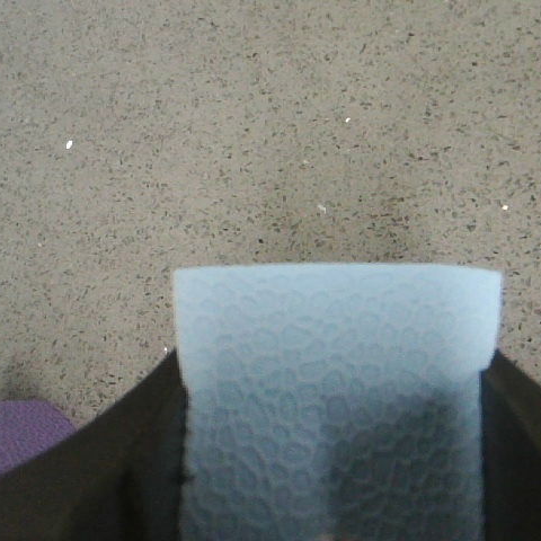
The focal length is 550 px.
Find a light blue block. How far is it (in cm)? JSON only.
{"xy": [330, 377], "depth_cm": 9.2}
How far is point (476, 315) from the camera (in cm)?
9.9
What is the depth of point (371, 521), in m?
0.089
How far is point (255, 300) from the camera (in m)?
0.094
